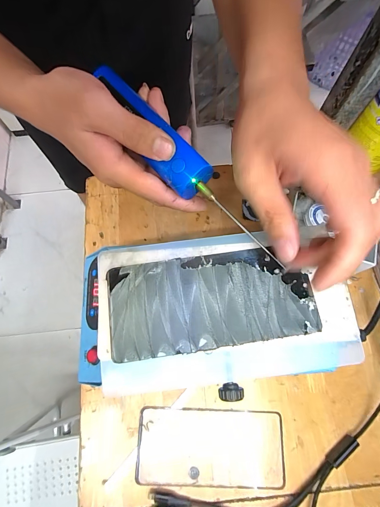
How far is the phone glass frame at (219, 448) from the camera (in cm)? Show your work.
Edges: (137, 446), (283, 451)
True size ≈ 15.5 cm
Size in pixels = √((283 − 137)² + (451 − 446)²) = 146 px
Focal length ≈ 270 px
Depth = focal length × true size ÷ size in pixels = 270 × 15.5 ÷ 146 = 28.7 cm
